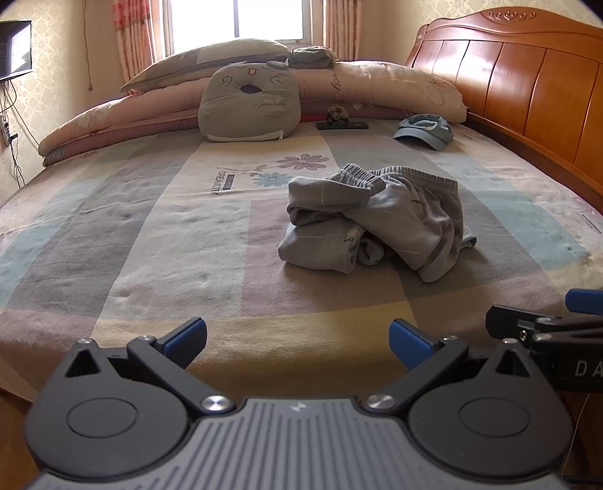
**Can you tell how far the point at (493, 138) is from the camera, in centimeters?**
approximately 85.8 centimeters

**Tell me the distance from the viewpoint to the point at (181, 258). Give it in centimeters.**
approximately 33.2 centimeters

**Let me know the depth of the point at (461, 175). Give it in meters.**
approximately 0.535 meters

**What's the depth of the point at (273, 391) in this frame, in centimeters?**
approximately 21.6 centimeters

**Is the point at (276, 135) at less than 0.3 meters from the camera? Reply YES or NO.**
NO

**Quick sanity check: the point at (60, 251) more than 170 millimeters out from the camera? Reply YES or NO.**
YES

